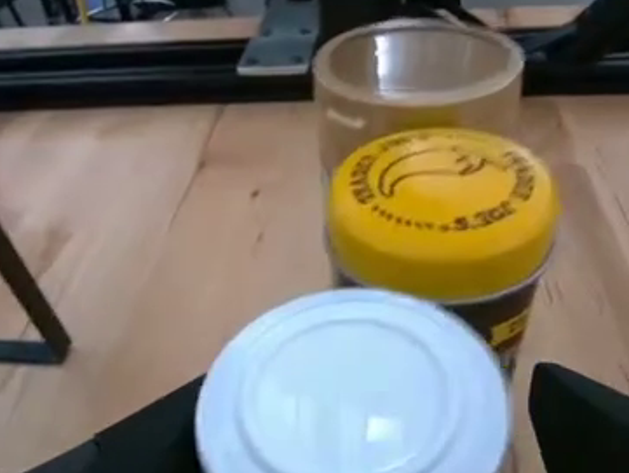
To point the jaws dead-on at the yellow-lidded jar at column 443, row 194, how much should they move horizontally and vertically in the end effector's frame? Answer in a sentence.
Go 0.4 in right and 1.4 in up.
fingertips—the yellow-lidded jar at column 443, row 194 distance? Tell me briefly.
About 1.6 in straight-line.
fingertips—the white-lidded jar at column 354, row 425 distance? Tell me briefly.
About 1.4 in straight-line.
